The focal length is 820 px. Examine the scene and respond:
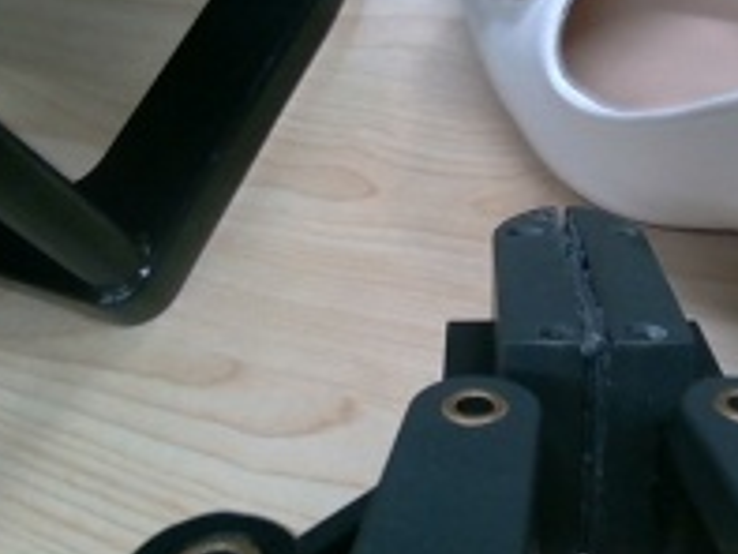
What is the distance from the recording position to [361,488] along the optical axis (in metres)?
0.19

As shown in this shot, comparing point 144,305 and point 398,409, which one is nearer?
point 398,409

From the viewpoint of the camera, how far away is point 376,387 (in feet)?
0.65

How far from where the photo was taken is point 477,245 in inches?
8.12

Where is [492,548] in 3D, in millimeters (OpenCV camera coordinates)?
(9, 19, 58)

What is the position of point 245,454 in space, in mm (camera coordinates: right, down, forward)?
(-28, 42, 202)

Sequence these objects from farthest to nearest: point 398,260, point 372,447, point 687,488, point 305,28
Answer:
point 305,28
point 398,260
point 372,447
point 687,488

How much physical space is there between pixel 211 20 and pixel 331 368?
12.6 centimetres

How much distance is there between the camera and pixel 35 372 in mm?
235

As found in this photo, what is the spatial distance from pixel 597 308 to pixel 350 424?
0.11m

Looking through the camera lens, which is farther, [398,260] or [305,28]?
[305,28]

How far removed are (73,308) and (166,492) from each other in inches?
2.57

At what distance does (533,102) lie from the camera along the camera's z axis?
0.625ft

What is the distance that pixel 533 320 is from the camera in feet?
0.29

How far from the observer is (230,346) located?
8.56 inches

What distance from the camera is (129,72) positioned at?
28.3 cm

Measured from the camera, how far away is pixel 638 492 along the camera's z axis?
82mm

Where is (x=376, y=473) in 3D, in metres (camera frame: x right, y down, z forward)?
(0.002, 0.044, 0.188)

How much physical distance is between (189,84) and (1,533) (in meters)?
0.13

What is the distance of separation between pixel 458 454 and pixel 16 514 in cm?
17.8

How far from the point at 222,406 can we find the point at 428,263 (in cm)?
6.1

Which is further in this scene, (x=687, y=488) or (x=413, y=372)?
(x=413, y=372)

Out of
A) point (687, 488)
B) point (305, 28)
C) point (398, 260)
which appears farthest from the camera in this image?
point (305, 28)
